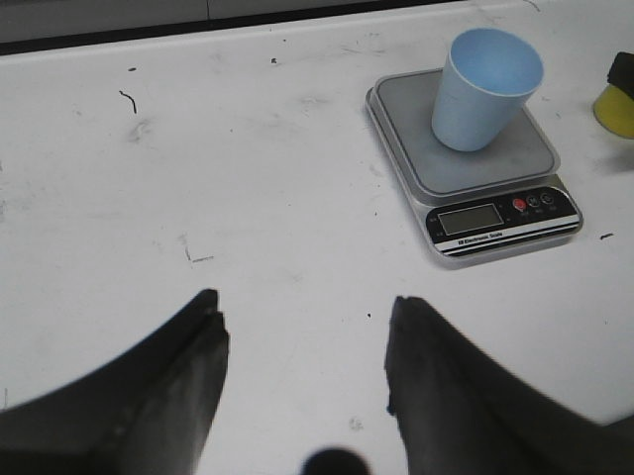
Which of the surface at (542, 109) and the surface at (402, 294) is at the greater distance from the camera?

surface at (542, 109)

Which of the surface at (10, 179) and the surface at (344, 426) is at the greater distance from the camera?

surface at (10, 179)

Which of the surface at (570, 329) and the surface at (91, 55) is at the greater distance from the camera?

surface at (91, 55)

